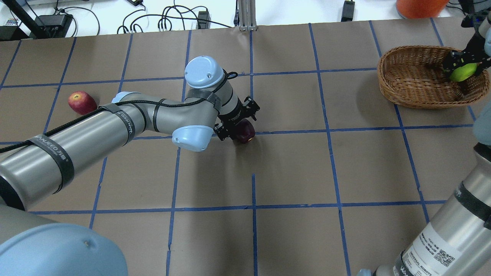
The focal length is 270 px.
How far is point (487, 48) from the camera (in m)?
0.598
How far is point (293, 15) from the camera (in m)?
1.207
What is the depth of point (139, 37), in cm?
109.1
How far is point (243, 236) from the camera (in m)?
0.752
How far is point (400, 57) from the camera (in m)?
0.927
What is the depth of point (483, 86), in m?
0.838
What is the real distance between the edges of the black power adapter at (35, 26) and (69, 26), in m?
0.136
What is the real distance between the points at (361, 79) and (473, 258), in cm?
68.4
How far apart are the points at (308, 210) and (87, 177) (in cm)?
69.8
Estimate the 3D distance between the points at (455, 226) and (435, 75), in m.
0.709
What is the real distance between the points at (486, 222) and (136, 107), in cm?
59.2
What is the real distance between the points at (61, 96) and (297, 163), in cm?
88.5
